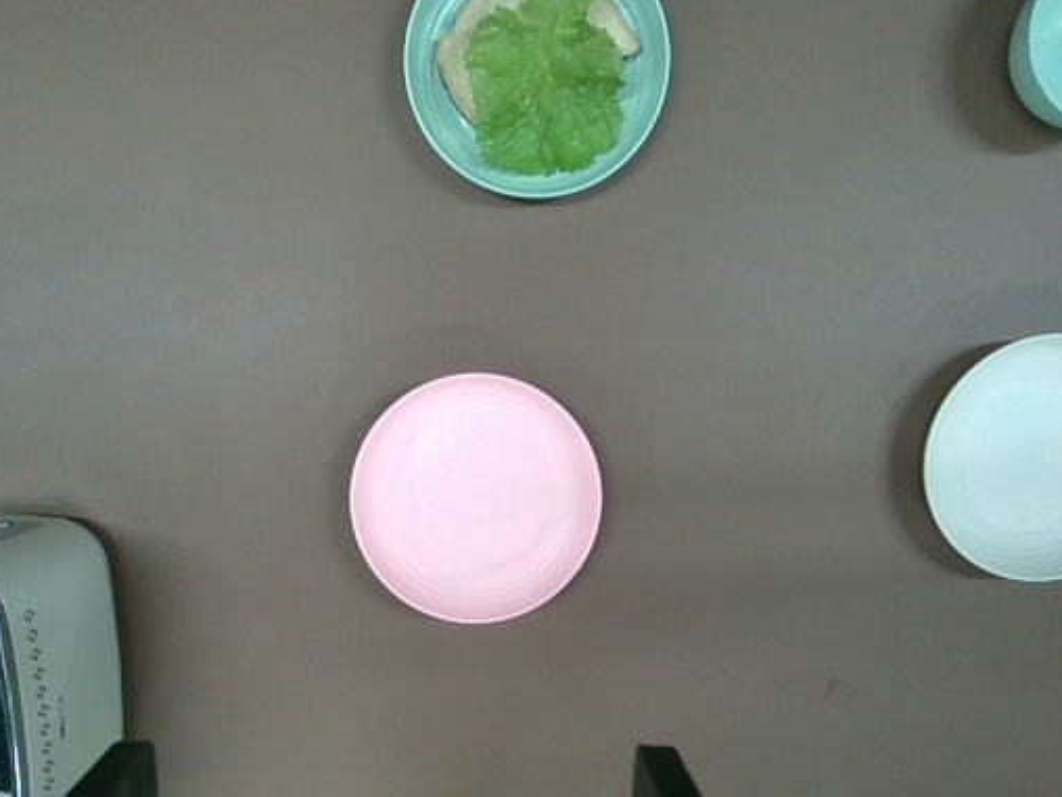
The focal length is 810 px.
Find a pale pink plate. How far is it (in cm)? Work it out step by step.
Location: (473, 480)
Endpoints: (352, 498), (601, 498)
Apparent size = 601 - 352 = 249 px
True size ≈ 19.9 cm
Distance from the camera = focal length × true size / apparent size = 810 × 19.9 / 249 = 64.7 cm
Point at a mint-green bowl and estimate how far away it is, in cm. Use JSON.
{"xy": [1058, 40], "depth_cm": 60.8}
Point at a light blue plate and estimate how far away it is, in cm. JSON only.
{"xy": [640, 80], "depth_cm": 60.5}
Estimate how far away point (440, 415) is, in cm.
65.3
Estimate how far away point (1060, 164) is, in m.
0.631
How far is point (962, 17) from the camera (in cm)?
61.6
